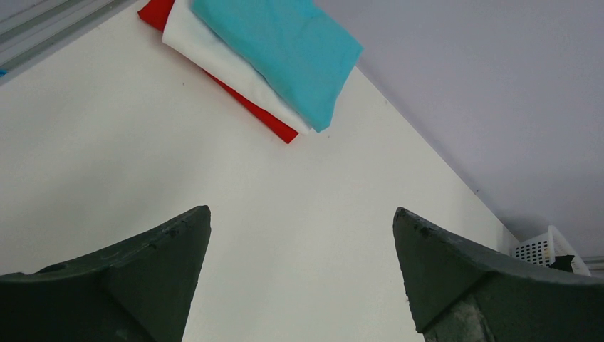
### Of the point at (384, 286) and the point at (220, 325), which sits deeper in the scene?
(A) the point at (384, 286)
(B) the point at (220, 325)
A

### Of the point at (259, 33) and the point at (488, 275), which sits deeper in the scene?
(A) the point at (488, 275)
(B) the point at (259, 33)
B

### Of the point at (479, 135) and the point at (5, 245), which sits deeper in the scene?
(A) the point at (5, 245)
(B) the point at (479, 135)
B

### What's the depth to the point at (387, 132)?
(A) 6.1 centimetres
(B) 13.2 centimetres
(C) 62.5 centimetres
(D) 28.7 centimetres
C

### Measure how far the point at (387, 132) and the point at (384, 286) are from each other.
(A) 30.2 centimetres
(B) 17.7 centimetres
A

